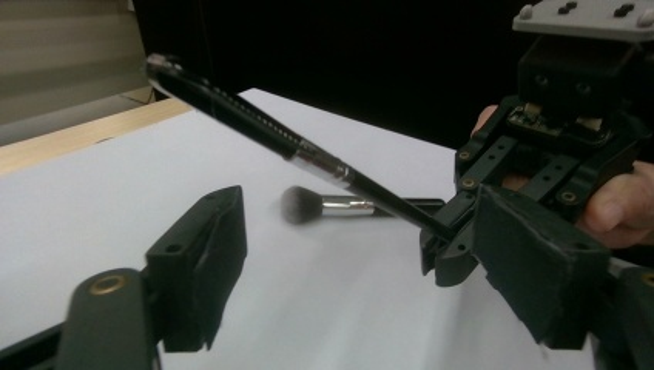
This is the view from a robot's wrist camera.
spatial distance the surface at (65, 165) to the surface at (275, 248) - 24.0 cm
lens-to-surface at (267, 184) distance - 35.2 cm
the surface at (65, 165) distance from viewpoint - 33.5 cm
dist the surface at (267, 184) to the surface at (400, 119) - 76.6 cm
